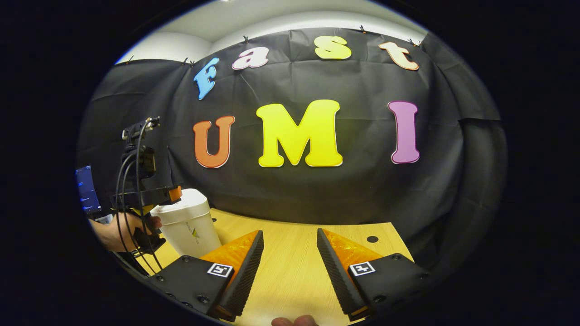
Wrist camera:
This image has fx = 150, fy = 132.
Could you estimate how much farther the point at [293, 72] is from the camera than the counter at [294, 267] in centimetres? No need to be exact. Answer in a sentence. My estimate is 15cm.
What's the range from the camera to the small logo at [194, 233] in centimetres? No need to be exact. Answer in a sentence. That's 33cm.
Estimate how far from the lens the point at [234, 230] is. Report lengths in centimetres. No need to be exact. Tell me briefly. Estimated at 62cm.
